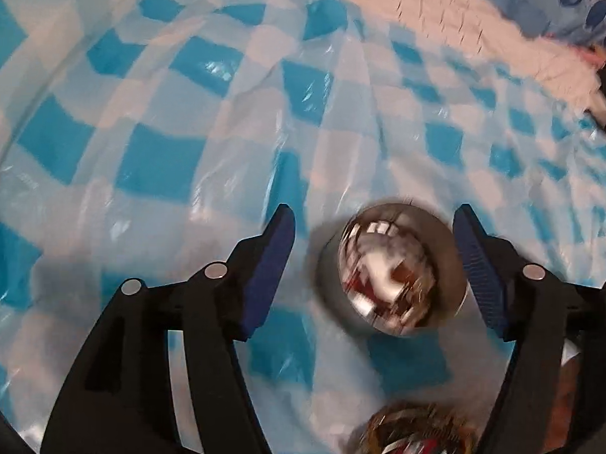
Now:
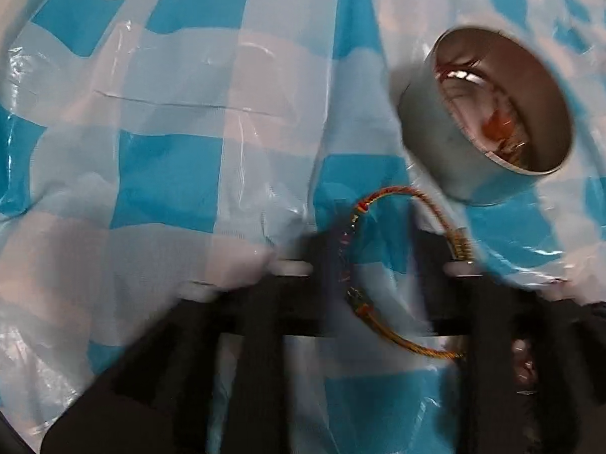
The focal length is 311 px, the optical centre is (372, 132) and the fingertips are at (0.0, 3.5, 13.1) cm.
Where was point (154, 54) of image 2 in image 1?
[121, 215]
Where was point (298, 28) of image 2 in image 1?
[235, 202]
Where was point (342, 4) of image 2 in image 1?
[274, 174]
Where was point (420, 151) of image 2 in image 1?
[330, 303]
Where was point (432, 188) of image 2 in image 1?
[339, 329]
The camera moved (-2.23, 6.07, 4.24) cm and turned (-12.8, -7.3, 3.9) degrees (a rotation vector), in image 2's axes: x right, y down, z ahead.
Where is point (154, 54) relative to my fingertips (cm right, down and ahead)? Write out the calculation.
In image 1: (121, 215)
Lens distortion: too large to triangulate
Depth by eye ~ 11.6 cm
Right of the camera ~ -10.2 cm
Down from the camera ~ -3.6 cm
From the fingertips = (right, down, depth) - fingertips = (-10.2, -3.6, 11.6) - (0.0, 3.5, 13.1) = (-10.2, -7.1, -1.5) cm
Between the fingers? no
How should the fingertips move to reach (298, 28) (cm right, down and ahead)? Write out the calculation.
In image 1: (235, 202)
Lens distortion: too large to triangulate
Depth by eye ~ 15.1 cm
Right of the camera ~ -3.8 cm
Down from the camera ~ -5.3 cm
From the fingertips = (right, down, depth) - fingertips = (-3.8, -5.3, 15.1) - (0.0, 3.5, 13.1) = (-3.8, -8.8, 2.0) cm
Between the fingers? no
